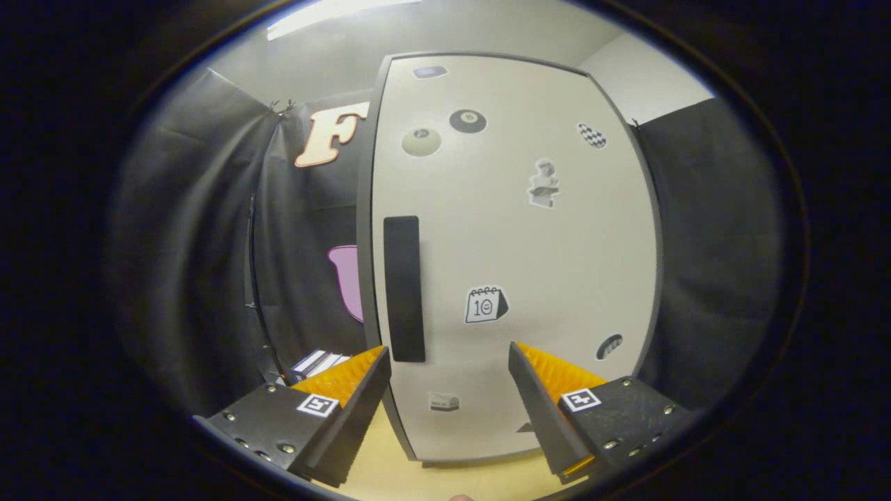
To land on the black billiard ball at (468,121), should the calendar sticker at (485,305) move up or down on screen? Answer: up
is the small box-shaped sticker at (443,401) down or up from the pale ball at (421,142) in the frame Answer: down
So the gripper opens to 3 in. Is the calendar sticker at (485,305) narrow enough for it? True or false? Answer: true
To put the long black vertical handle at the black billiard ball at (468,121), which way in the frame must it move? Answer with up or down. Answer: up
